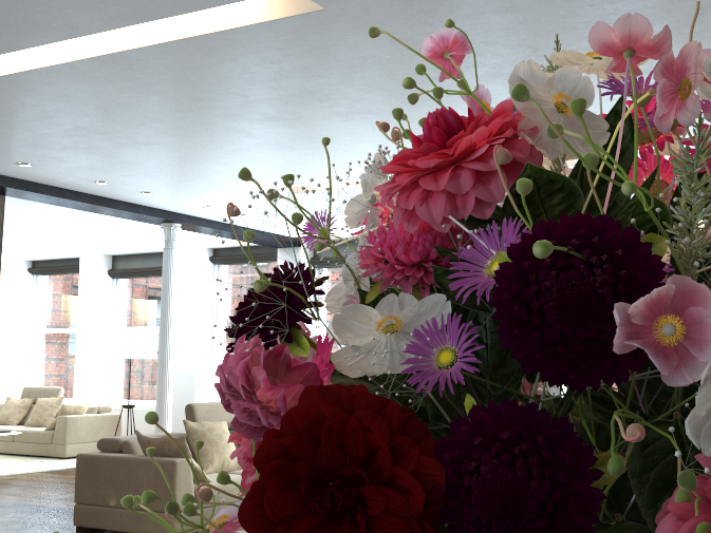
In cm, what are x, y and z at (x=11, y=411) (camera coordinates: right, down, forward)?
(-497, 209, 1398)

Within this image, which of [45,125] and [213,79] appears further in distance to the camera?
[45,125]

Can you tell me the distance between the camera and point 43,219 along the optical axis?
11472 millimetres

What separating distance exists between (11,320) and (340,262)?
6.30m

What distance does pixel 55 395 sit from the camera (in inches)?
551

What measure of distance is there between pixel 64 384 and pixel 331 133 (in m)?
9.98

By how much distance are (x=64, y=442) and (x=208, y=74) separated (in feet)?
27.8

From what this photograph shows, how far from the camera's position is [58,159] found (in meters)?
8.16

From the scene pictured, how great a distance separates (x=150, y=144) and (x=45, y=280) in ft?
30.5

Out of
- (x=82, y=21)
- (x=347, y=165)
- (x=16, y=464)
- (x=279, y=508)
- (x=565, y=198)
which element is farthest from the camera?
(x=16, y=464)

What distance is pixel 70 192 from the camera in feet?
31.3

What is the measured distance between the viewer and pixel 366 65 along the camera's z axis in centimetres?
543

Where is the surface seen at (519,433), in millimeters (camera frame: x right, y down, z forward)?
(68, 69, 385)

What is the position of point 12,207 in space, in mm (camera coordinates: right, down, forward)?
(-3794, -658, 10670)

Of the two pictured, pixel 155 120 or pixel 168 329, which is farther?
pixel 168 329

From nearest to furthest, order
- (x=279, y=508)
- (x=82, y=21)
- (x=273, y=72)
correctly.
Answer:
(x=279, y=508), (x=82, y=21), (x=273, y=72)

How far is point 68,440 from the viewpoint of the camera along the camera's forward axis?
12814 mm

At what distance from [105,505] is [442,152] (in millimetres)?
7164

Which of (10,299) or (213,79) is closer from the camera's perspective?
(213,79)

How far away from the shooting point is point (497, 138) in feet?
1.64

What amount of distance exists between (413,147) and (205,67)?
205 inches

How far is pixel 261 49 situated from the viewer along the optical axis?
17.1 feet

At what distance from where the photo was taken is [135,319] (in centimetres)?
1486
